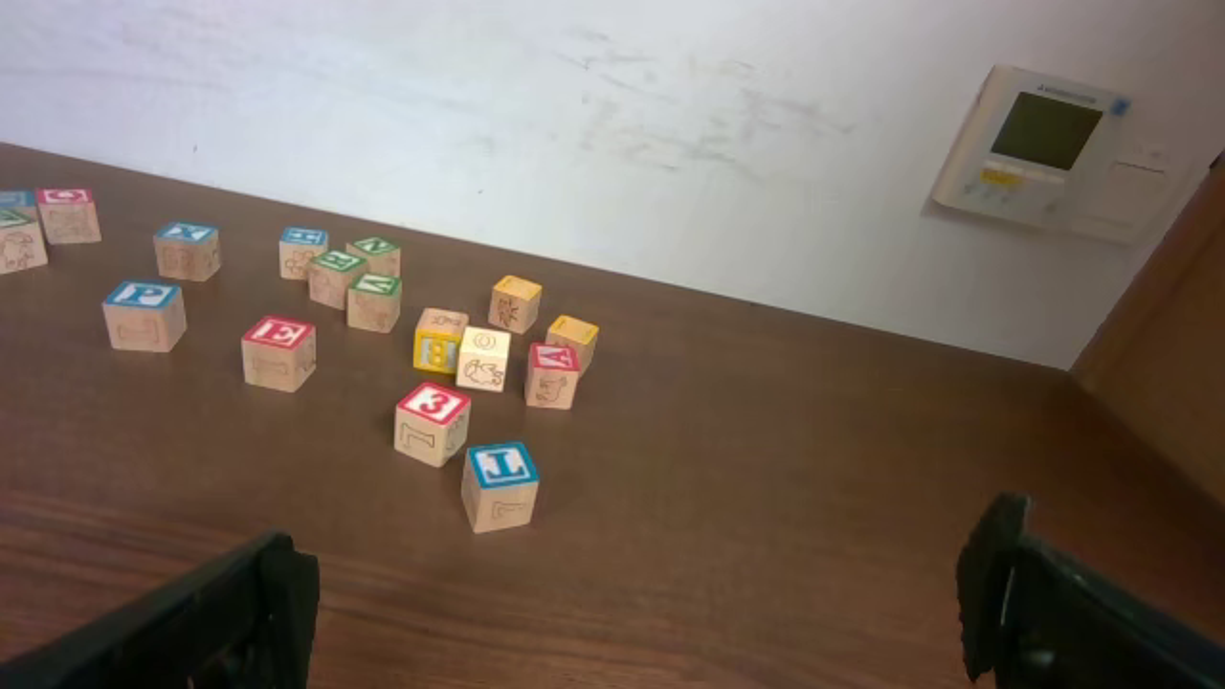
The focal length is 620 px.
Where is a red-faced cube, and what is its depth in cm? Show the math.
Location: (435, 410)
Edge pixels: (419, 459), (443, 386)
Size in the image = √((443 - 419)² + (459 - 386)²) = 77 px
Actual size ≈ 4.1 cm
Depth = focal length · actual size / size in the image = 620 · 4.1 / 77 = 33.0 cm
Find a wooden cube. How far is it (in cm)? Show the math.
Location: (278, 343)
Edge pixels: (279, 318), (279, 389)
Size in the image = 389 - 318 = 71 px
Actual size ≈ 4.2 cm
Depth = focal length · actual size / size in the image = 620 · 4.2 / 71 = 36.7 cm
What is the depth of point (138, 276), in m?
0.432
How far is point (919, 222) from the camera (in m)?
0.602
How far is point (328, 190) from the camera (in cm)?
58.7
